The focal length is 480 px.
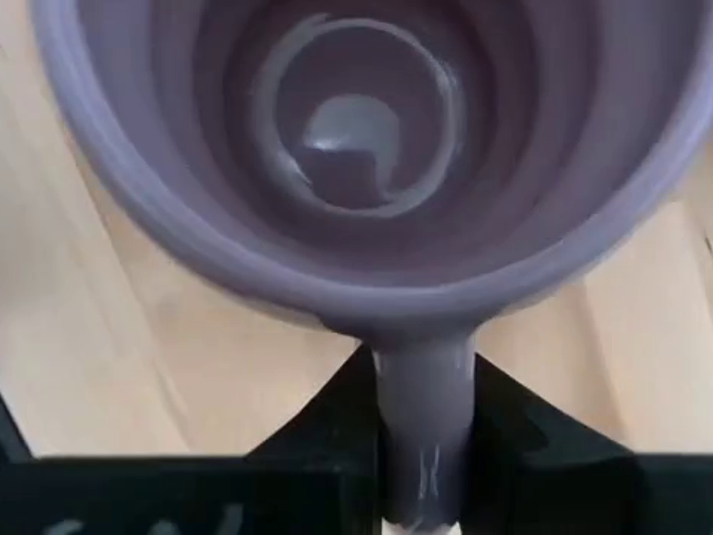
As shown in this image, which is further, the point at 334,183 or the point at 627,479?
the point at 334,183

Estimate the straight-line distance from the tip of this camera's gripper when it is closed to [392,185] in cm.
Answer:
5.0

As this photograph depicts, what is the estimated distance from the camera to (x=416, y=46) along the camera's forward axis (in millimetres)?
126

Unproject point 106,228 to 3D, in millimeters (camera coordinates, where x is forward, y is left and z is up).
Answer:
(159, 82, 13)

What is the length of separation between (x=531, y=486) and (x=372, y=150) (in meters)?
0.098

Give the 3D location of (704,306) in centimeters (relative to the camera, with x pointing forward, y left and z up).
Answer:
(16.4, -12.3, -1.4)

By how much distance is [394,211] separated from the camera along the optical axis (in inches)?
5.27

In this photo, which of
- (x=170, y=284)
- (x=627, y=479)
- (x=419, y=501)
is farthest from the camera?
(x=170, y=284)

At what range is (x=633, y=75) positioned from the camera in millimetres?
77

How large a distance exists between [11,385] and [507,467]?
0.171 meters

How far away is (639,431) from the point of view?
169mm

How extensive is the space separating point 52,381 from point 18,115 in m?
0.087

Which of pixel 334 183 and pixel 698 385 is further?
pixel 698 385

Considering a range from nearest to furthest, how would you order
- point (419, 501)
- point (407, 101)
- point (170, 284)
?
point (419, 501) < point (407, 101) < point (170, 284)

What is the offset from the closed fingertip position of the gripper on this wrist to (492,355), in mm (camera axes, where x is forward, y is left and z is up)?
(55, -33, -11)

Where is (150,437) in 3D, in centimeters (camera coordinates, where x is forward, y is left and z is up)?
(16.6, 7.1, -5.8)

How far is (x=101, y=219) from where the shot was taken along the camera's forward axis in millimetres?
159

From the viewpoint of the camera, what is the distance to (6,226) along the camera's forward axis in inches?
6.25

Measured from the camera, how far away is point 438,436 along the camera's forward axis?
72mm

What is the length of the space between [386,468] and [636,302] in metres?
0.129

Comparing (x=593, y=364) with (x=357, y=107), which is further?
(x=593, y=364)

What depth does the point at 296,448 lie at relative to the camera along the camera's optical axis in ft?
0.193

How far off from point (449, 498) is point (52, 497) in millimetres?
58

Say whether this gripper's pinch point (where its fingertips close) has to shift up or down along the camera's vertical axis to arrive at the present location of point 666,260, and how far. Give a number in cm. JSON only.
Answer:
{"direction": "up", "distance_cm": 2.2}

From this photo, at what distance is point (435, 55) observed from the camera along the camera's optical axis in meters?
0.126

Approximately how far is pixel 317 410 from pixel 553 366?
122 mm

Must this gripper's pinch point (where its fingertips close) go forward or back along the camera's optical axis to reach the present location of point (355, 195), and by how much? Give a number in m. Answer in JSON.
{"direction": "forward", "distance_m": 0.026}
